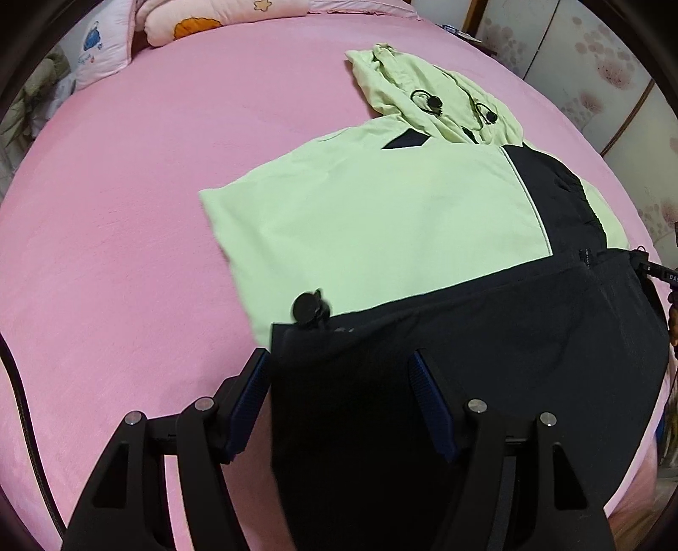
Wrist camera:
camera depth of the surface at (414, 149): 19 cm.
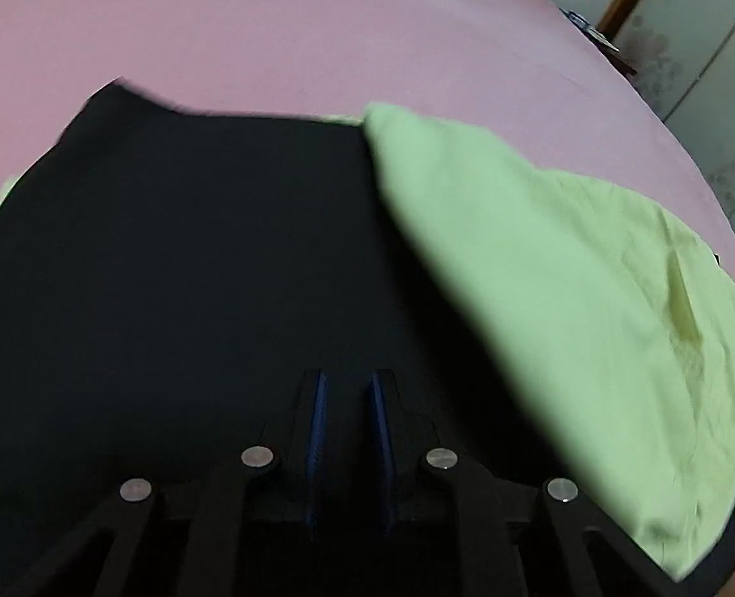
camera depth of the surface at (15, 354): 9 cm.
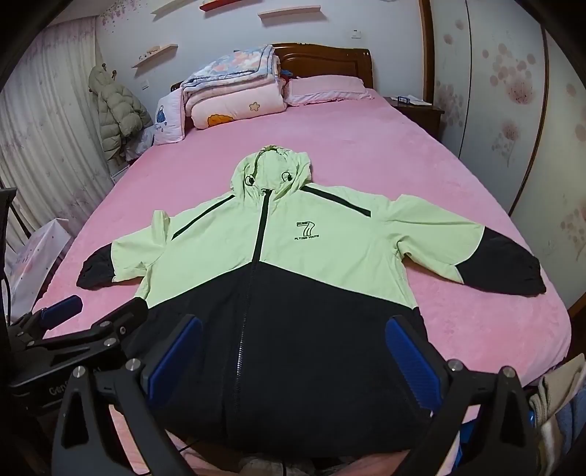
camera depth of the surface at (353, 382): 25 cm.
